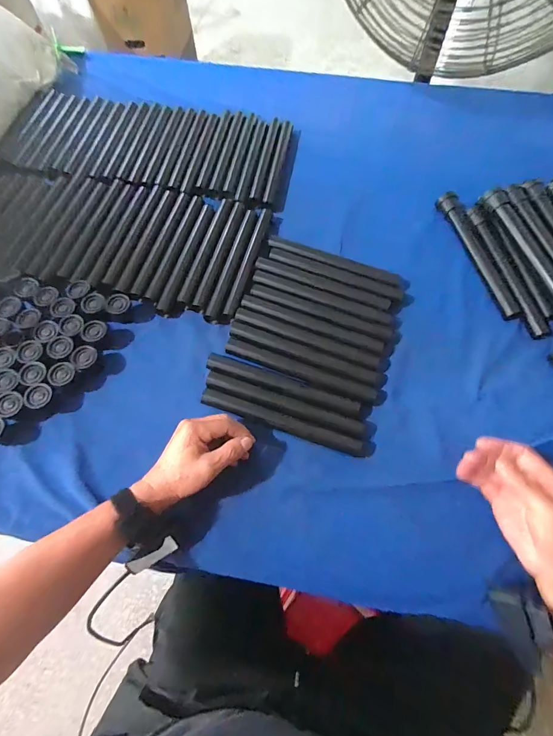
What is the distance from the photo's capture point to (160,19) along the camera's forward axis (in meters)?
1.585

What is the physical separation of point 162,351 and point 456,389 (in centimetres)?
43.5

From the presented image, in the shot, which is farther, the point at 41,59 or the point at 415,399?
the point at 41,59

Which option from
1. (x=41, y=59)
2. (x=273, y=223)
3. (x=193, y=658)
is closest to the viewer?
(x=193, y=658)

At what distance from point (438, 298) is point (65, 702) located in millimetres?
1373

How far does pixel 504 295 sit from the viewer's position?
552mm

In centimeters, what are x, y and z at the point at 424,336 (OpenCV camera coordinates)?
(22.7, -4.7, 53.6)

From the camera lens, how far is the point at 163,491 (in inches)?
15.28

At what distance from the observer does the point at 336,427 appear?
46.8 centimetres

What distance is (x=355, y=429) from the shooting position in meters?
0.462

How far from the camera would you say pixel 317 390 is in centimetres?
49.0

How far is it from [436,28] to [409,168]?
1.018 ft

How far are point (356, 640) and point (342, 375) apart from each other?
42.8 cm

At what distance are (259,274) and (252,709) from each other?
56.4 cm

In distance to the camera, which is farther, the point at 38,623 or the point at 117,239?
the point at 117,239

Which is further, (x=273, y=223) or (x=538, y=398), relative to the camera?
(x=273, y=223)

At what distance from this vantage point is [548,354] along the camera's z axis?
0.518 m

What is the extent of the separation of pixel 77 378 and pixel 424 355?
1.664 feet

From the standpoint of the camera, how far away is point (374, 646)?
1.762 feet

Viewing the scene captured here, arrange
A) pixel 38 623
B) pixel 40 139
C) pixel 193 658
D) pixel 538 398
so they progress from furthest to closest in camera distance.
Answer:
pixel 40 139 → pixel 538 398 → pixel 193 658 → pixel 38 623

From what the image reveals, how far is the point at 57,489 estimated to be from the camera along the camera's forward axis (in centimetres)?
44.9

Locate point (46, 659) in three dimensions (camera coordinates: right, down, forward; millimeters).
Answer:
(-626, 797, 926)

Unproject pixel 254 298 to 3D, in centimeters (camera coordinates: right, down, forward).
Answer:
(-3.4, -10.8, 55.0)
